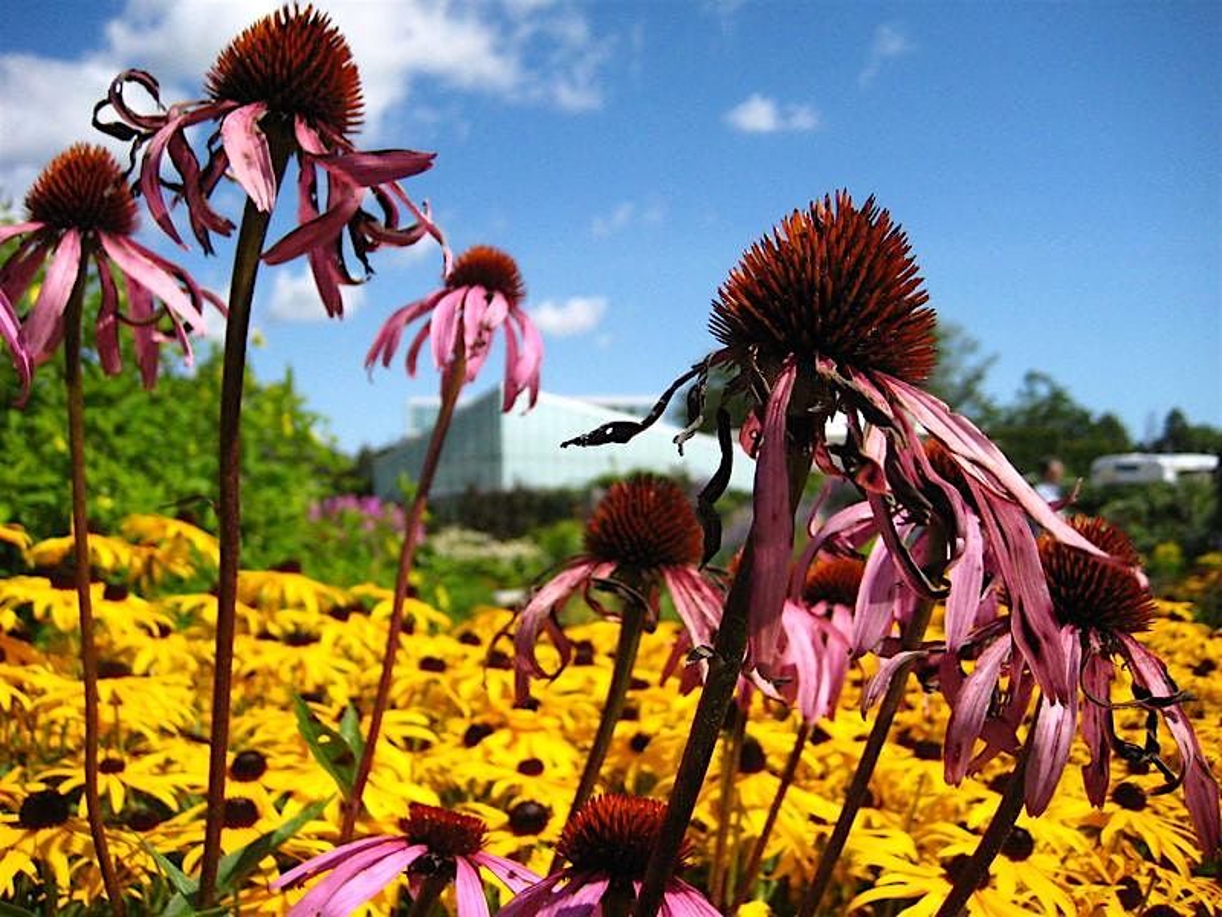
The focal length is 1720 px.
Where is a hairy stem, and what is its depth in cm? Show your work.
Pixel: (399, 592)
Endpoints: (344, 839), (454, 358)
Size in pixels = √((454 − 344)² + (839 − 358)²) = 493 px
Real size ≈ 13.5 cm
Depth = focal length × real size / size in pixels = 1720 × 13.5 / 493 = 47.1 cm
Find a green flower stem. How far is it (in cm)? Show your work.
Pixel: (229, 503)
Endpoints: (205, 907), (272, 124)
Size in pixels = √((272 − 205)² + (907 − 124)²) = 786 px
Real size ≈ 16.1 cm
Depth = focal length × real size / size in pixels = 1720 × 16.1 / 786 = 35.2 cm
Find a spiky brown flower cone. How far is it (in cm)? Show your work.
Pixel: (831, 294)
Endpoints: (729, 278), (932, 311)
Size in pixels = √((932 − 729)² + (311 − 278)²) = 206 px
Real size ≈ 3.7 cm
Depth = focal length × real size / size in pixels = 1720 × 3.7 / 206 = 30.9 cm
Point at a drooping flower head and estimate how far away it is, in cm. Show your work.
Pixel: (1091, 651)
Endpoints: (1048, 535), (1207, 853)
Size in pixels = √((1207 − 1048)² + (853 − 535)²) = 356 px
Real size ≈ 7.4 cm
Depth = focal length × real size / size in pixels = 1720 × 7.4 / 356 = 35.8 cm
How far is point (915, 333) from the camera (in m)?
0.32
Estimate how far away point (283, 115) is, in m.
0.37
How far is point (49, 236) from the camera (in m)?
0.43
